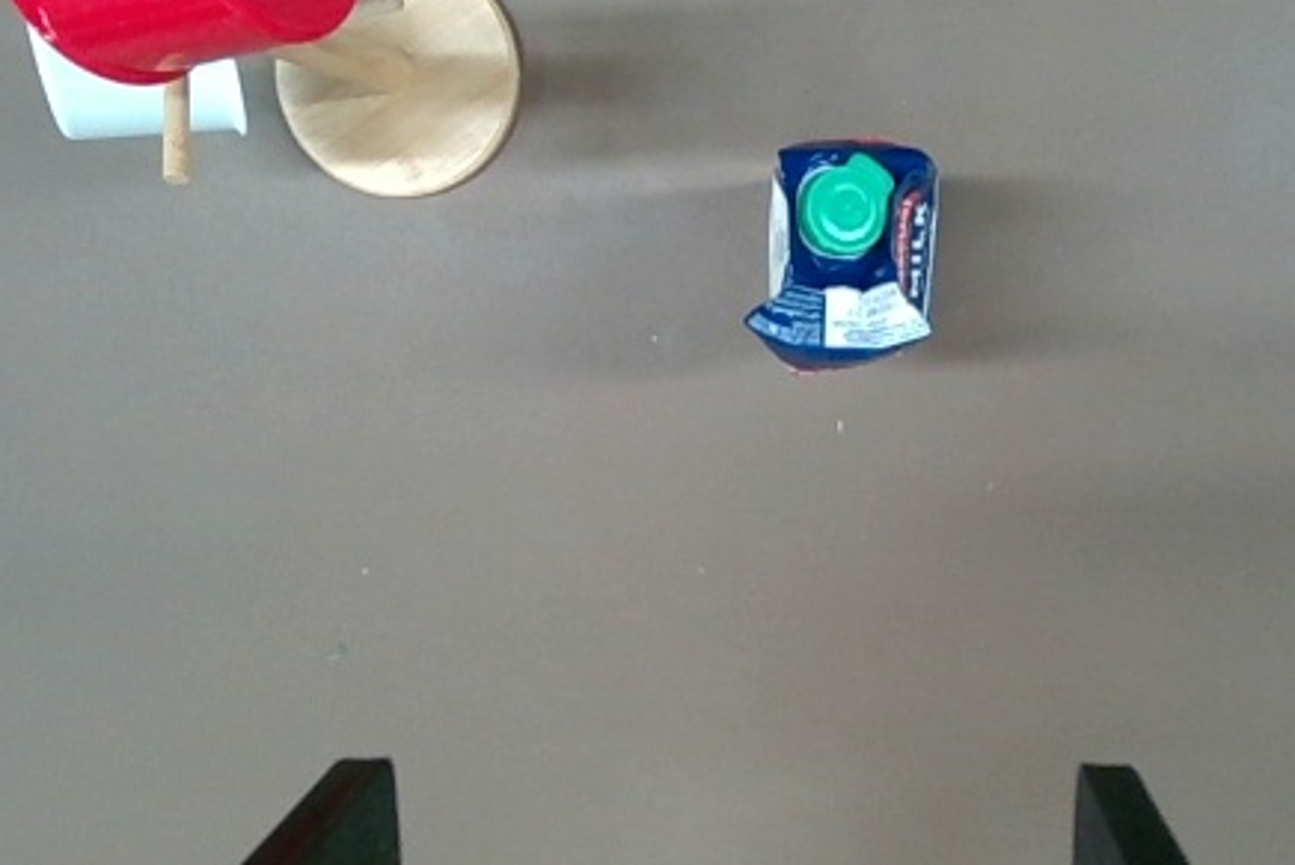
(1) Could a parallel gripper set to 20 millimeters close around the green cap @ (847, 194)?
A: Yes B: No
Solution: B: No
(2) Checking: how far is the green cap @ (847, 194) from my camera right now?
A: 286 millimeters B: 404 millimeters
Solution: B: 404 millimeters
